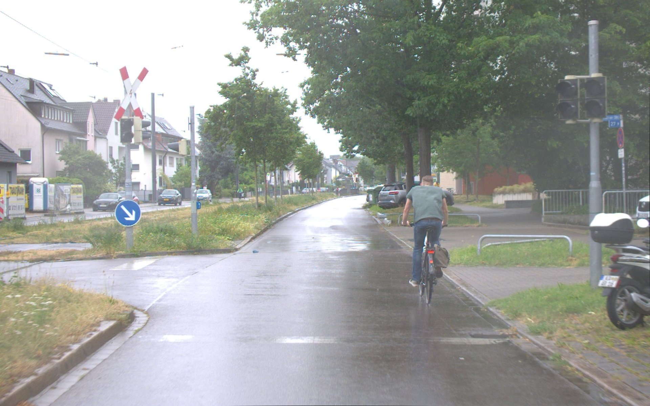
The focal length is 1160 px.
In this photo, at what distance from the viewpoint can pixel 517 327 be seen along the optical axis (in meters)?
13.1

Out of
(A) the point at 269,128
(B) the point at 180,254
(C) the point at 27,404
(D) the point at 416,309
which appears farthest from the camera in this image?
(A) the point at 269,128

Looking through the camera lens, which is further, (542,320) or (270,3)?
(270,3)

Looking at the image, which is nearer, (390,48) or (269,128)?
(390,48)

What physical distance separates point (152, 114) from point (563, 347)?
660 inches

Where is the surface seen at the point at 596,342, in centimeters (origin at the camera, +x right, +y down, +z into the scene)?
(265, 138, 1121)

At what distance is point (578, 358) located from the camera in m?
10.6

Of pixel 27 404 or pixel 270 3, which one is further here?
pixel 270 3

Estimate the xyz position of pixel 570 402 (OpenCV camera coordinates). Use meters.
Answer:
(1.80, 1.47, 8.43)

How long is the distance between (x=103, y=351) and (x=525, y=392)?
404 cm

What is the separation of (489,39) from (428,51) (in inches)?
171

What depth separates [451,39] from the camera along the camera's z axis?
4060 cm

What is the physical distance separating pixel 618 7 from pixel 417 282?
98.0 feet

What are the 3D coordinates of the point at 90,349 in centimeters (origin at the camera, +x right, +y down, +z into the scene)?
(-205, 132, 1024)

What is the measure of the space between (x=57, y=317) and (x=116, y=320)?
4.65 ft

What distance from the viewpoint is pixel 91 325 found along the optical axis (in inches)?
458

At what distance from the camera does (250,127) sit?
169 ft

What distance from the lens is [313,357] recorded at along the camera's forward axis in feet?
34.5

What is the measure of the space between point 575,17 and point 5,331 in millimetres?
40067

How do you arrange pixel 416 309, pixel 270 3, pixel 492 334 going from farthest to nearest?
1. pixel 270 3
2. pixel 416 309
3. pixel 492 334

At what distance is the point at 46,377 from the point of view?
8680mm

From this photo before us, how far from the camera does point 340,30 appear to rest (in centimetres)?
4182

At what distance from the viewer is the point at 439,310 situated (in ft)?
48.7
